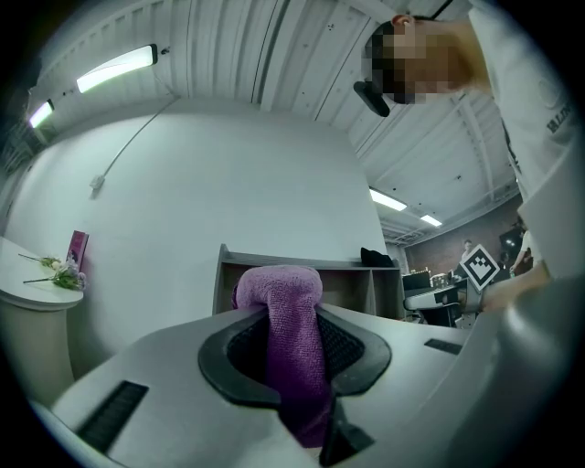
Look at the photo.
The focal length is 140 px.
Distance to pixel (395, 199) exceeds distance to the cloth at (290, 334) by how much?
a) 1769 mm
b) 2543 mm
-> a
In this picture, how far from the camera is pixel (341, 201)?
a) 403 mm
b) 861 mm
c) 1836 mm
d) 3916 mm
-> b
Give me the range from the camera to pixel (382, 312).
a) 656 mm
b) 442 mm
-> a
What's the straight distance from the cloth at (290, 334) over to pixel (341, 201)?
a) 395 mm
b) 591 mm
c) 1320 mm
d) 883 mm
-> d
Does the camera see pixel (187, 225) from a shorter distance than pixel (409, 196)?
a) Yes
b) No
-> a
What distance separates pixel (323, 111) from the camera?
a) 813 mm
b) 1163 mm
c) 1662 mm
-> b
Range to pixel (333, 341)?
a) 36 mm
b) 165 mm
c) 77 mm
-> c
